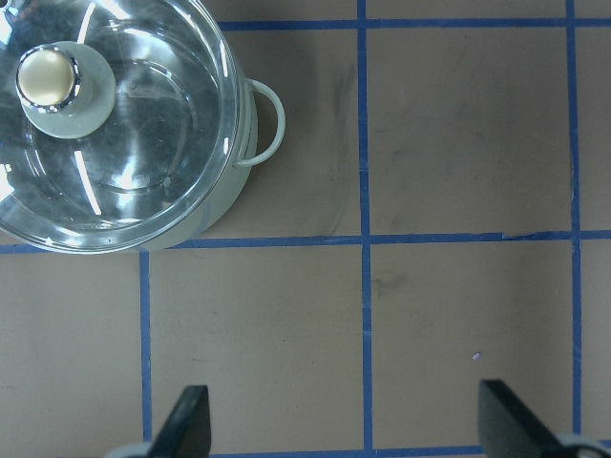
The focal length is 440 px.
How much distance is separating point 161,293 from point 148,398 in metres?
0.116

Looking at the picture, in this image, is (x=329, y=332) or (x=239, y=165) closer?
(x=239, y=165)

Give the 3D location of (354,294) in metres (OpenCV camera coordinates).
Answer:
(0.048, 0.075, 0.485)

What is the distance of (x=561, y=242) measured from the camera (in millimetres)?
489

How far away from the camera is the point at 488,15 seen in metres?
0.484

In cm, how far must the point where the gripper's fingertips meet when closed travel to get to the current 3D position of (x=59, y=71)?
27.0

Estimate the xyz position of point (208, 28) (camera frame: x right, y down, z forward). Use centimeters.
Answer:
(-8.1, -15.7, 34.9)

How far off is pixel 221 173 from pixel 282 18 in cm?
22.8

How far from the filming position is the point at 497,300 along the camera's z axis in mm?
488

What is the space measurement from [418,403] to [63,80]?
1.480 feet

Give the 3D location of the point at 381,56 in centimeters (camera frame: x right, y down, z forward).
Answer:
(7.7, -18.5, 48.2)

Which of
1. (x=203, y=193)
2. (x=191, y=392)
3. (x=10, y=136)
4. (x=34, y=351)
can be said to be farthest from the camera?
(x=34, y=351)

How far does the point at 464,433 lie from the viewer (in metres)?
0.488

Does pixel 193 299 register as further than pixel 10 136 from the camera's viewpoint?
Yes

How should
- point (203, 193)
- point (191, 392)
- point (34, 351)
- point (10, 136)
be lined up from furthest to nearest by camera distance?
point (34, 351)
point (10, 136)
point (203, 193)
point (191, 392)

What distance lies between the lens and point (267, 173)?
48.1cm

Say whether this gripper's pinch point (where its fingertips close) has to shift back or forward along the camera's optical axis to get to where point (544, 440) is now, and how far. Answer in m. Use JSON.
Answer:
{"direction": "back", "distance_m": 0.050}

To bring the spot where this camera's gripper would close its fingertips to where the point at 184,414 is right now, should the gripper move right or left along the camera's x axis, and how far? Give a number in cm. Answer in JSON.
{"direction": "left", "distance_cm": 4.6}

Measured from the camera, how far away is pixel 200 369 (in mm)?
482

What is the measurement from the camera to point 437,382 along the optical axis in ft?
1.599

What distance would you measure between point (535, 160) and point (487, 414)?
42.0 centimetres

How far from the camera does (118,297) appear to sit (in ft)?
1.573

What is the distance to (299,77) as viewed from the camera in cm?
48.1

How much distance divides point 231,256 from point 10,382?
0.278m

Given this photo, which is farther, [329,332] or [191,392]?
[329,332]

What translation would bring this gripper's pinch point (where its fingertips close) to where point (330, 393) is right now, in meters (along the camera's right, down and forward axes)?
(0.011, 0.124, 0.326)
